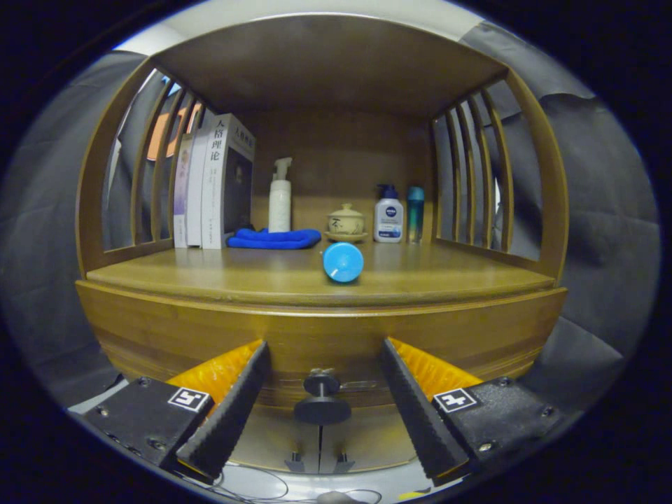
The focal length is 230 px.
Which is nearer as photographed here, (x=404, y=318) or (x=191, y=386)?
(x=191, y=386)

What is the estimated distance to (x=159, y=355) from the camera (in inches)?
5.47

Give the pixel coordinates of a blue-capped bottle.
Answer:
[342,262]

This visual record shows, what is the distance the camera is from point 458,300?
0.16 meters

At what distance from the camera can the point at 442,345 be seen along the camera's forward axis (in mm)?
153

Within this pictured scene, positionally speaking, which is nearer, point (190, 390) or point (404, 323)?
point (190, 390)

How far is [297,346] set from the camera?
14.4cm

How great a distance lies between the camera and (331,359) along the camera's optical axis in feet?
0.48

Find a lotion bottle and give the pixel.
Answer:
(388, 215)

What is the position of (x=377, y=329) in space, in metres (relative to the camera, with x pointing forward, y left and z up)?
(0.147, -0.029, -0.061)

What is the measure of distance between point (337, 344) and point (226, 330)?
0.08 metres

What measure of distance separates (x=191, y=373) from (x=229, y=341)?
0.06 meters

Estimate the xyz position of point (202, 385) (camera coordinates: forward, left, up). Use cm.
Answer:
(7.8, 6.6, -7.6)

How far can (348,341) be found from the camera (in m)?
0.15

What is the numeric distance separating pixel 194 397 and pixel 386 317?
129 millimetres

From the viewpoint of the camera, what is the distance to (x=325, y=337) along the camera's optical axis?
5.69 inches

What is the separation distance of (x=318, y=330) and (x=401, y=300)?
6.4 cm

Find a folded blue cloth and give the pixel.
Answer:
[274,238]

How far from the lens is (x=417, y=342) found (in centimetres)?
15.0

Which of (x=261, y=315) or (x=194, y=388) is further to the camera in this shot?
(x=261, y=315)

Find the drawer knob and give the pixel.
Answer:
(322, 399)

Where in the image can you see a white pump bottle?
(280,196)

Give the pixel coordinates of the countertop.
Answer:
(211, 276)
